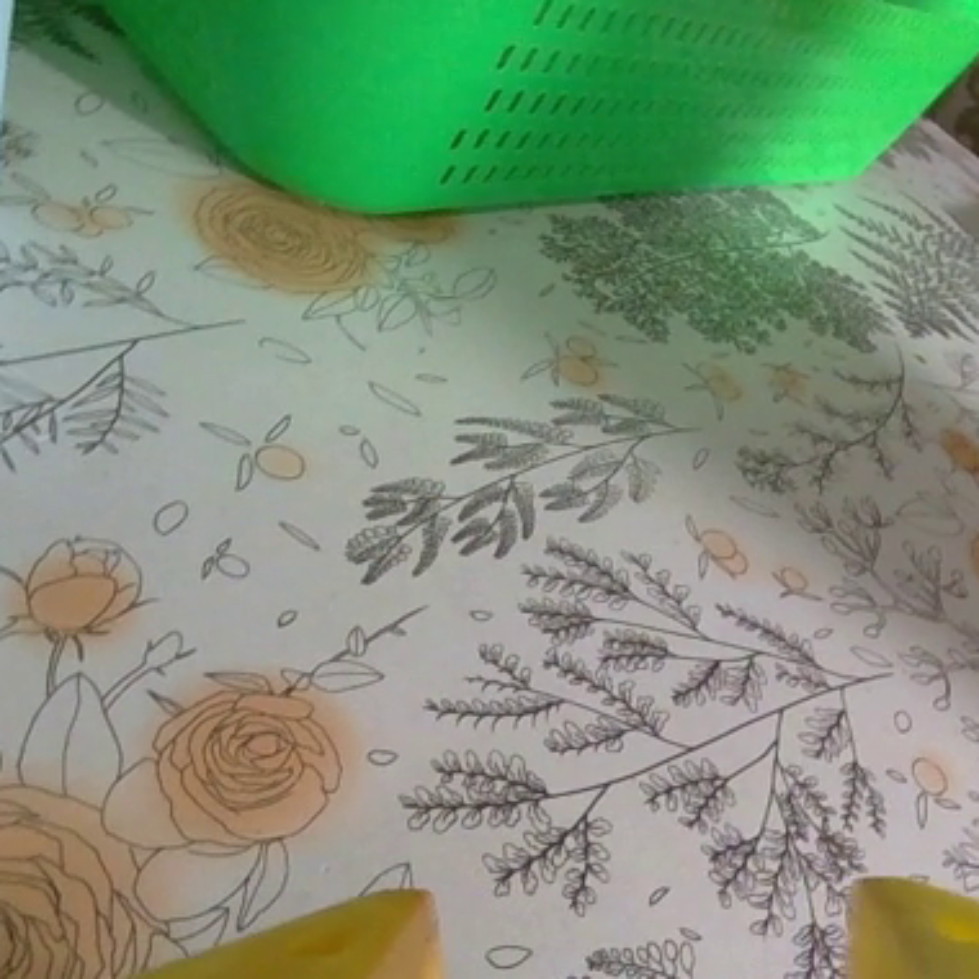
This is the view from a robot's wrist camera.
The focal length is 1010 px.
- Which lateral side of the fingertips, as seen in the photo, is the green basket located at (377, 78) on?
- Left.
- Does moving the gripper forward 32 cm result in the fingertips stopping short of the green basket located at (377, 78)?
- Nope.
